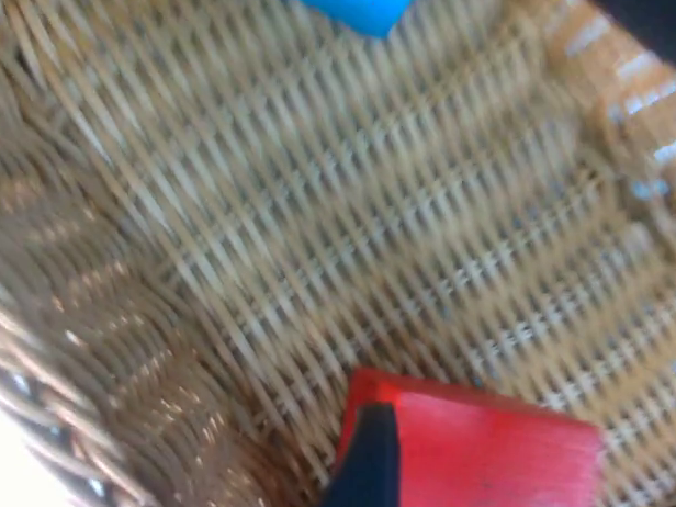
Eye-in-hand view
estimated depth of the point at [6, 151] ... 0.159 meters
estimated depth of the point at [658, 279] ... 0.210 meters
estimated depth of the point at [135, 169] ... 0.181 meters
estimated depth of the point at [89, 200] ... 0.178 meters
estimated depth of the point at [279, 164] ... 0.188 meters
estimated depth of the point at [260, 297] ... 0.187 meters
